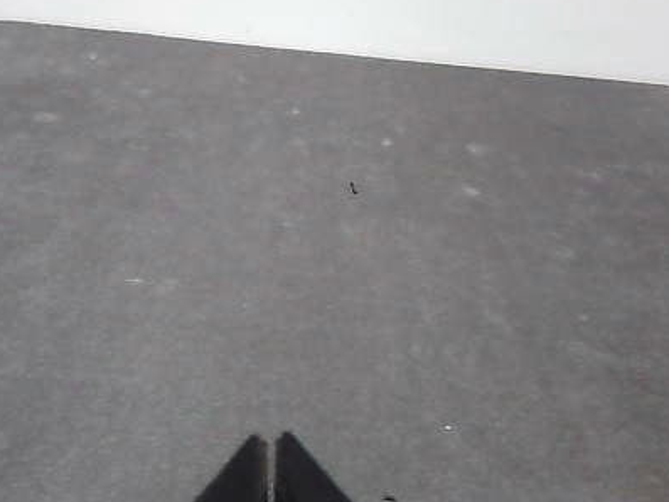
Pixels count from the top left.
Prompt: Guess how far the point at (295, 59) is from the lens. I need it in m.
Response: 0.68 meters

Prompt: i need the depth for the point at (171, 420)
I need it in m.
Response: 0.29 meters

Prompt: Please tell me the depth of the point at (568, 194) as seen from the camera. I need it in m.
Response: 0.51 meters

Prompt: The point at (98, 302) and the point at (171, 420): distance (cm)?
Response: 8 centimeters

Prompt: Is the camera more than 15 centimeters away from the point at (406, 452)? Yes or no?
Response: yes

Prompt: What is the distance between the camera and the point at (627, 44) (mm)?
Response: 733 millimeters

